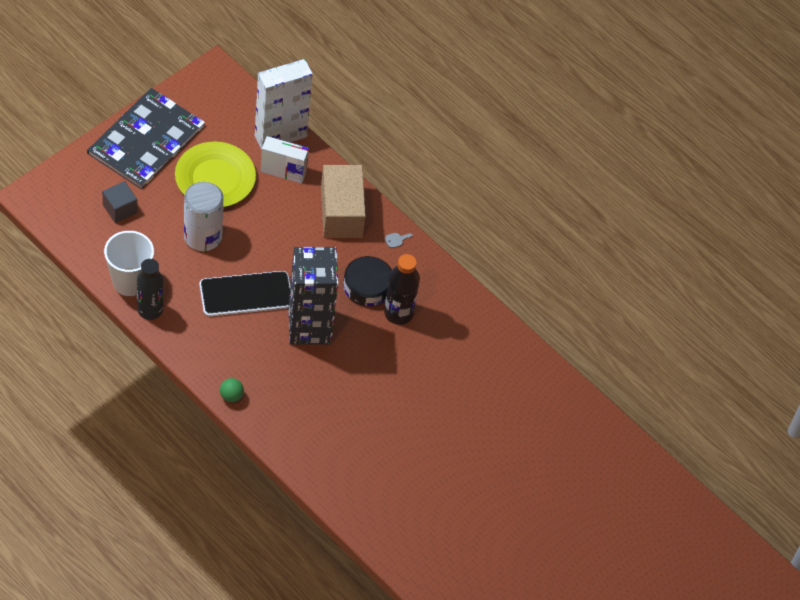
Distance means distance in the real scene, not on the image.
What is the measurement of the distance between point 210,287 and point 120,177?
0.281m

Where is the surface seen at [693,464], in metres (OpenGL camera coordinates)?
(0.597, -0.335, -4.652)

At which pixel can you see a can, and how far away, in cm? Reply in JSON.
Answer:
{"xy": [203, 216], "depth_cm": 384.4}

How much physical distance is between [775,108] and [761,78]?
0.088 metres

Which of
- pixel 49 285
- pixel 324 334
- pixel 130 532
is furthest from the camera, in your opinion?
pixel 49 285

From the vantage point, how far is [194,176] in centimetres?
401.5

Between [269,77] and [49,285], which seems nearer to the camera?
[269,77]

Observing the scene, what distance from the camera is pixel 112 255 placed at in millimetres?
3848

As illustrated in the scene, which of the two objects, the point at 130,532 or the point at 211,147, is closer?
the point at 211,147

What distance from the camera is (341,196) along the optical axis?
394.2 cm

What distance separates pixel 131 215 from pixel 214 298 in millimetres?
224

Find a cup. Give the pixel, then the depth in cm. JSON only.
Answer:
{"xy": [127, 259], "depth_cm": 388.3}

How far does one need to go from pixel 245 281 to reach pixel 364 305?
0.680 ft

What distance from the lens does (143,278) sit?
3764 millimetres

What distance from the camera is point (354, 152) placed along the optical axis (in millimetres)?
4998

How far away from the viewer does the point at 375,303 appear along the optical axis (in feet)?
12.790

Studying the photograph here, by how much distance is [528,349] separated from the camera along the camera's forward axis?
3889mm

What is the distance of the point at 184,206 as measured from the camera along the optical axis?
3.865m

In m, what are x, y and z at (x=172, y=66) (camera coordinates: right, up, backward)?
(-0.506, 0.519, -5.081)
